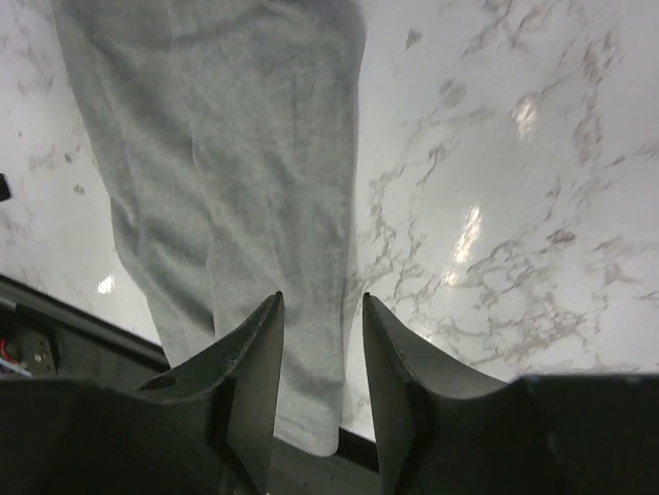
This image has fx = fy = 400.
How much more distant than the point at x=489, y=128 is the point at x=71, y=94 (cm)?
Answer: 7.4
Where along the depth axis is the cloth at x=227, y=155, counting from the camera (cm)?
Answer: 25.4
What is the true 3D distance from the point at x=179, y=167 to the cloth at x=227, y=155 (cm)?
Answer: 4.0
State how much farther from the camera the point at x=24, y=210 is than the point at x=599, y=144. Give it in cm.
Answer: 16.4
How much is the distance from the point at x=316, y=183 to the point at x=599, y=144 (cm)?
Answer: 14.7
How far from the camera would you say the point at x=316, y=183 is (cm)?
Answer: 24.4
